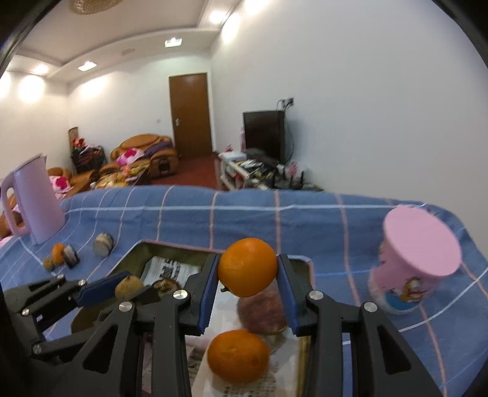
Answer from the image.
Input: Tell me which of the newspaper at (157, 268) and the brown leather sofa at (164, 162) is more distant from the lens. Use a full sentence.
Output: Of the newspaper at (157, 268) and the brown leather sofa at (164, 162), the camera is farther from the brown leather sofa.
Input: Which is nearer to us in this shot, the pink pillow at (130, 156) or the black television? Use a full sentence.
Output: The pink pillow at (130, 156) and the black television differ in depth, and the closer of them is the black television.
